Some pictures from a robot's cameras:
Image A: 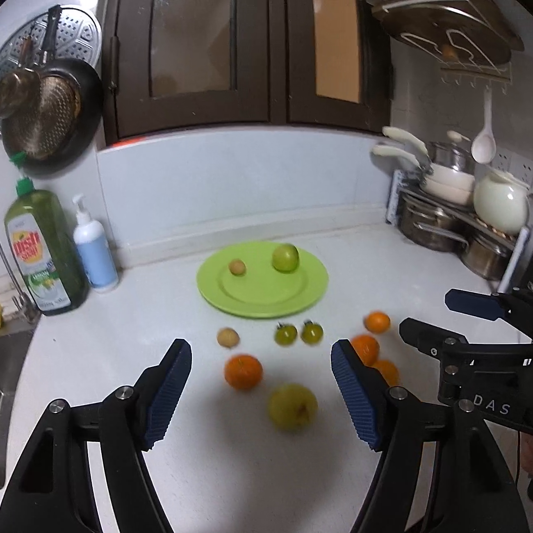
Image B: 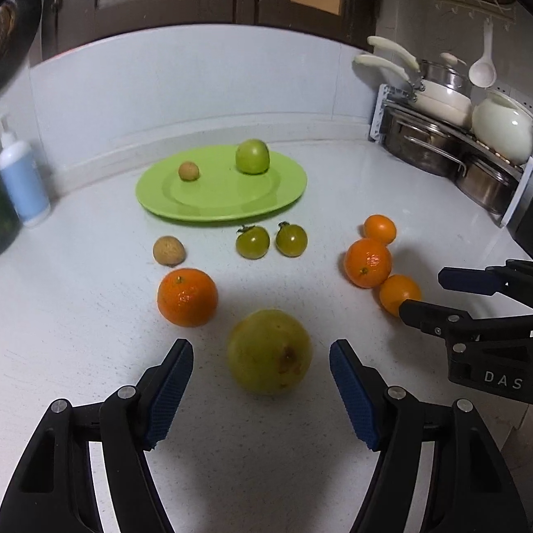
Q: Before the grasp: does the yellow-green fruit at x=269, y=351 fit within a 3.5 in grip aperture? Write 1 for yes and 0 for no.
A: 1
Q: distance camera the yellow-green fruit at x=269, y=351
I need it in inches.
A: About 4.6 in from the camera.
